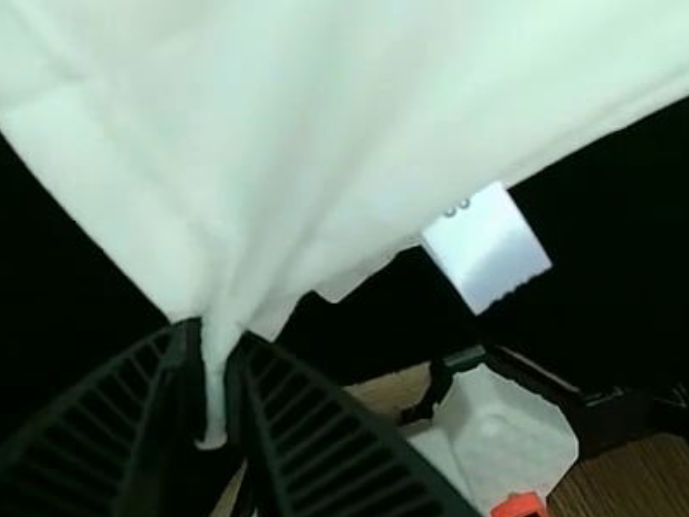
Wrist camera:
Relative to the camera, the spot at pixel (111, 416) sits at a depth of 10.5 cm.
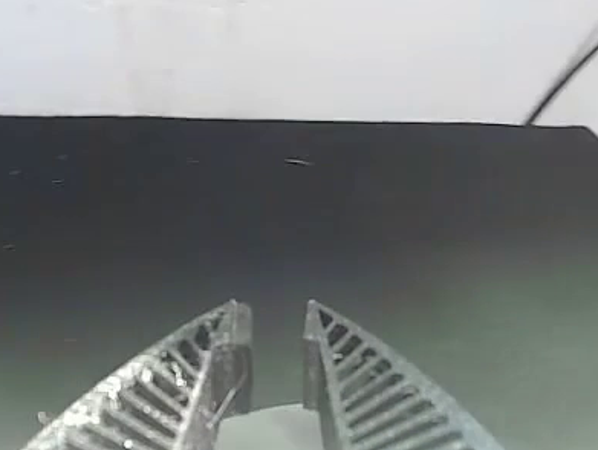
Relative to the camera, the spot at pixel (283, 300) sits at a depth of 23.2 cm.
